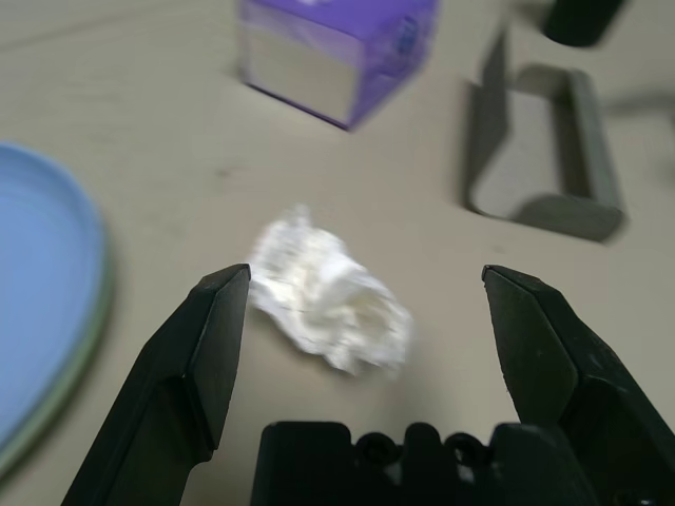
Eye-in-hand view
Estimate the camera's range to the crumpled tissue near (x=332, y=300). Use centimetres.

16.7 centimetres

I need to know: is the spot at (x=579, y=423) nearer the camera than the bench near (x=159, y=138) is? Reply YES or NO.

YES

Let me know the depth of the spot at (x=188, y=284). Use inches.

7.9 inches

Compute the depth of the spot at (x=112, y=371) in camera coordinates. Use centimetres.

17.2 centimetres

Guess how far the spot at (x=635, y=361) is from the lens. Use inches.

7.5 inches

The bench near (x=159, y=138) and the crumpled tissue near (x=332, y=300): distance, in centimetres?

17.7 centimetres

